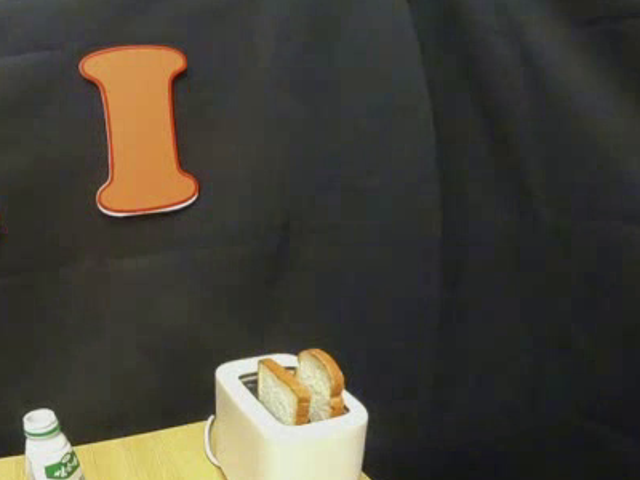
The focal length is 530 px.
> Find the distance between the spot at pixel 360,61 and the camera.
984 millimetres.
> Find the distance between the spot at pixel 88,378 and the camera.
778 millimetres.
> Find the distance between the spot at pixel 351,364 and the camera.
1041 millimetres.
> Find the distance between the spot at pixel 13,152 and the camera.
686 millimetres.
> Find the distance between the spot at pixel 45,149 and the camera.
712 millimetres.
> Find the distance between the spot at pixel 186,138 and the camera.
826 millimetres.
